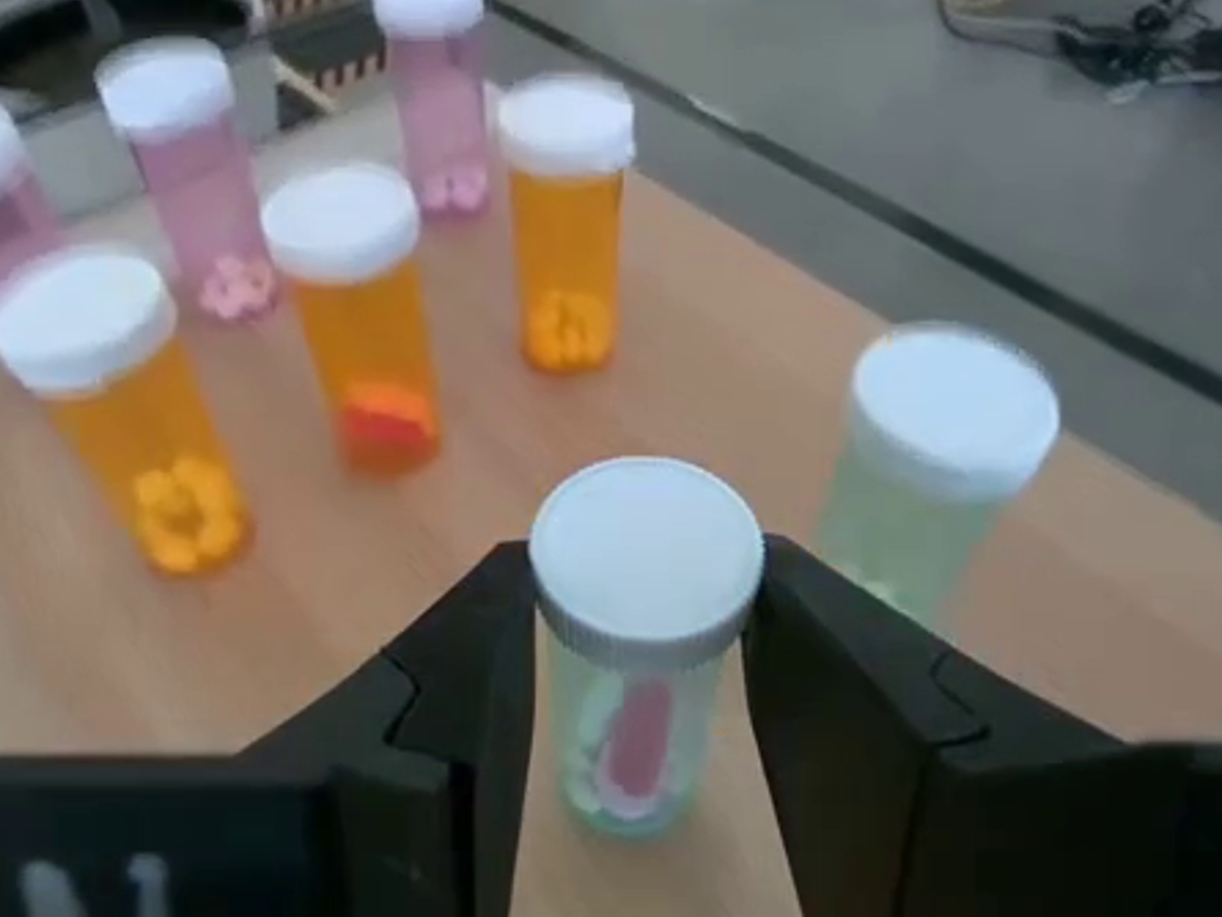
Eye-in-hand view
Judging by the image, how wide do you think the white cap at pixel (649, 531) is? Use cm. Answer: 2.5 centimetres.
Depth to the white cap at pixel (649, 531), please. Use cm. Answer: 10.2 centimetres.
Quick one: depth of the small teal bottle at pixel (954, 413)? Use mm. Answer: 118 millimetres.
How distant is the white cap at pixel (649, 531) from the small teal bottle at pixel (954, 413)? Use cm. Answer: 4.7 centimetres.
